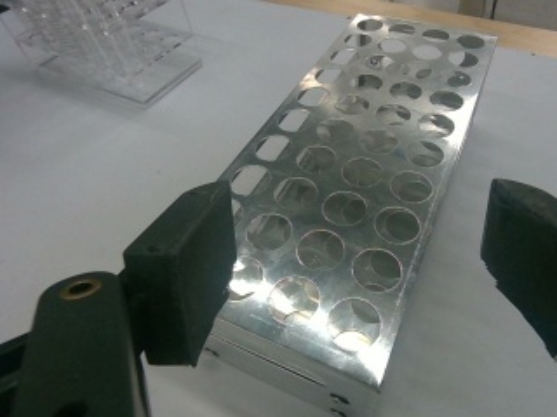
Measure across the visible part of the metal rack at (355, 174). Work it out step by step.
Physical size ≈ 9.8 cm
Opposite edges: (233, 162), (431, 229)
Apparent size = √((431 - 233)² + (229 - 162)²) = 209 px
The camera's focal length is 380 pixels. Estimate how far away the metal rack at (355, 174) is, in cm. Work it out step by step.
Distance = focal length · physical size / apparent size = 380 · 9.8 / 209 = 17.8 cm
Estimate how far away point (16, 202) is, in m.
0.270
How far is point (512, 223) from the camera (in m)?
0.089
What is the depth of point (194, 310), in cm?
7.5
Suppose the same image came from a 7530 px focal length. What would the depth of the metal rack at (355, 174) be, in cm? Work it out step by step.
Distance = focal length · physical size / apparent size = 7530 · 9.8 / 209 = 353.1 cm
